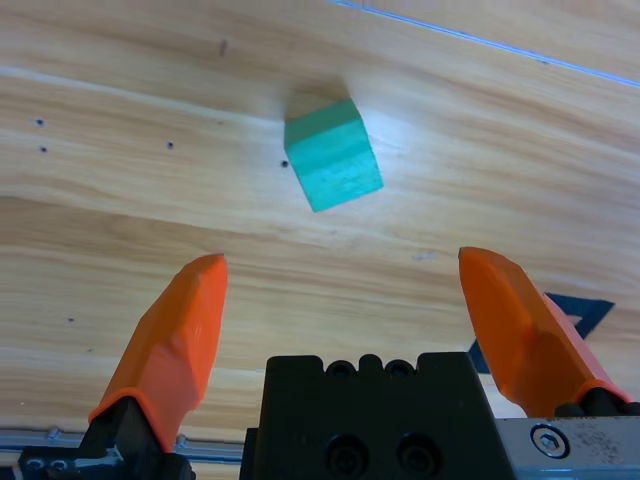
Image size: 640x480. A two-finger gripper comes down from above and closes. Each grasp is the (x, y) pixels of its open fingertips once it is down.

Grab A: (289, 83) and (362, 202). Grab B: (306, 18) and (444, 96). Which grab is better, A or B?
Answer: A

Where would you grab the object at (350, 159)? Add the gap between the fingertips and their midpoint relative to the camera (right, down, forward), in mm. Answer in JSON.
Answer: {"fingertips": [[279, 167], [383, 127]], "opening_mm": 63, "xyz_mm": [6, -54, 223]}

